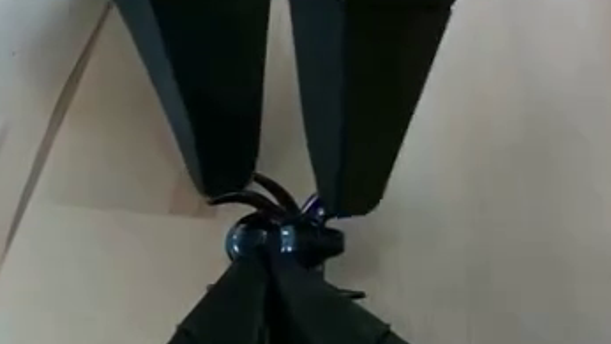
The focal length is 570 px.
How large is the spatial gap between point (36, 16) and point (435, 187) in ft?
0.398

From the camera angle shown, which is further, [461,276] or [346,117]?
[461,276]

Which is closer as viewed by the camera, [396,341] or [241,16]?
[396,341]

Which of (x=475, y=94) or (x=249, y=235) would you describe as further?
(x=475, y=94)

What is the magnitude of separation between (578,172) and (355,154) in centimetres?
6.1

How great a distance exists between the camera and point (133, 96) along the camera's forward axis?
141 mm

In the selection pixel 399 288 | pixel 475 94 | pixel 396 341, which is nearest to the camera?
pixel 396 341

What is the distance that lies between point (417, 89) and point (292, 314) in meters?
0.043

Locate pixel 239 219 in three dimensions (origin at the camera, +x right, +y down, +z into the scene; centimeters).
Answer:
(-1.4, 1.0, 12.1)

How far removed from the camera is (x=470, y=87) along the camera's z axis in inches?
5.71

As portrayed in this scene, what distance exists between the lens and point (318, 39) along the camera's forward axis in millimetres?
88

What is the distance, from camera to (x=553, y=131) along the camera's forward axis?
0.451 ft

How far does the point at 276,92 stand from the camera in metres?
0.144

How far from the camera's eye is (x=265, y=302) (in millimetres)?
87

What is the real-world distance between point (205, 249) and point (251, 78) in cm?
4.0

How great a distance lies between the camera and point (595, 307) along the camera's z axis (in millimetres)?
113

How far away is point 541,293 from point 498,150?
34 mm

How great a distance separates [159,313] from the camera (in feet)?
0.354

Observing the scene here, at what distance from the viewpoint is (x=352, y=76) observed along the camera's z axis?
0.290ft

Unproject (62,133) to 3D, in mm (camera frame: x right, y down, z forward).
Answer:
(-60, -10, 134)

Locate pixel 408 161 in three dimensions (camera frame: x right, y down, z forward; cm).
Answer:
(2.2, -0.2, 13.2)

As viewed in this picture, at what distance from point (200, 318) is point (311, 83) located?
0.132 ft

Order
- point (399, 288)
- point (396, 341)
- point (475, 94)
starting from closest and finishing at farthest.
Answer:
point (396, 341)
point (399, 288)
point (475, 94)
